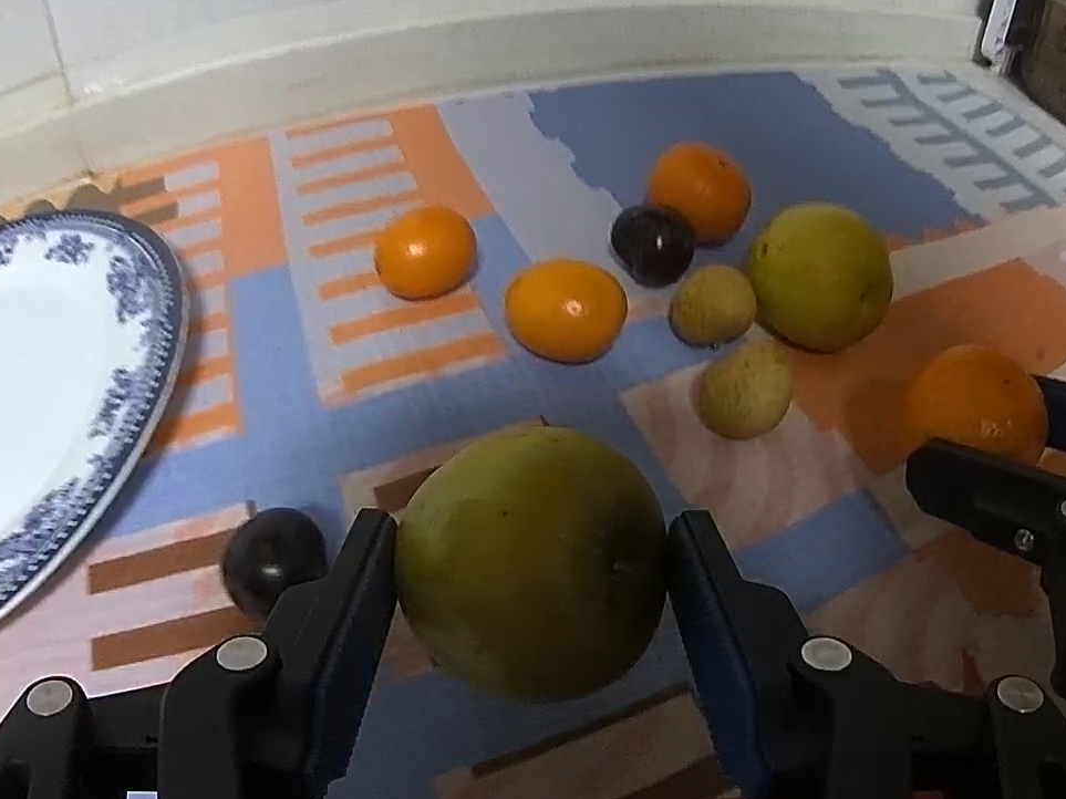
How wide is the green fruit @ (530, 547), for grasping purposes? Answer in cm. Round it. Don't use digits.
Four centimetres
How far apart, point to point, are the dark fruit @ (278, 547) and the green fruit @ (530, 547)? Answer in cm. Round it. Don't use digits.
Eight centimetres
